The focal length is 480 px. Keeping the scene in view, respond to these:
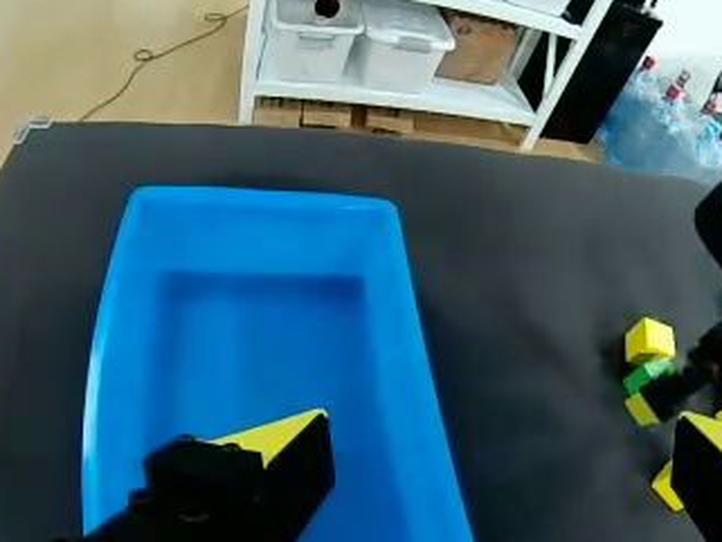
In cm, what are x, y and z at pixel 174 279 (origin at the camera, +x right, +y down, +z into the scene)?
(-13.2, 0.7, 31.4)

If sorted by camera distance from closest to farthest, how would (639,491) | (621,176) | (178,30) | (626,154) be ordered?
1. (639,491)
2. (621,176)
3. (626,154)
4. (178,30)

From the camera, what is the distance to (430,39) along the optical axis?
1405 mm

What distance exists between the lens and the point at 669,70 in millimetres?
1985

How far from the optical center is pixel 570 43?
61.82 inches

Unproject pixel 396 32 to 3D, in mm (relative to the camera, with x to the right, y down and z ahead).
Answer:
(78, -755, 1379)

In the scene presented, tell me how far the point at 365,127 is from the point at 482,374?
1.475 metres

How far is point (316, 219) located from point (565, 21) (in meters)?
1.518

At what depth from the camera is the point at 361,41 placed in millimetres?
1478

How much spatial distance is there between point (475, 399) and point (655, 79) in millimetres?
2027

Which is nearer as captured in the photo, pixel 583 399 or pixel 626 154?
pixel 583 399

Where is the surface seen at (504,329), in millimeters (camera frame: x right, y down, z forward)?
(106, 45, 341)

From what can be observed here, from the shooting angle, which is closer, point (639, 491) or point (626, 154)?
point (639, 491)

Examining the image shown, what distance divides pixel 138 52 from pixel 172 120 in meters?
0.539

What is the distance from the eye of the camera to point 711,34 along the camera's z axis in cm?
178.9

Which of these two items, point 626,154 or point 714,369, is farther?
point 626,154

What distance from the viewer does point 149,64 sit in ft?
5.518

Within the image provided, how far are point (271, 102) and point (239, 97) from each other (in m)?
0.140

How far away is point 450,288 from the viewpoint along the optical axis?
0.356 metres

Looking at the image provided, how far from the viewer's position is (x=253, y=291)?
1.055 ft

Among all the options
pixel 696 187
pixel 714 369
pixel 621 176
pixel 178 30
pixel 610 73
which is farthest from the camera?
pixel 178 30

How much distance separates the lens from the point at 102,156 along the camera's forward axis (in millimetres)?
370

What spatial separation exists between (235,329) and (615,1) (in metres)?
1.758
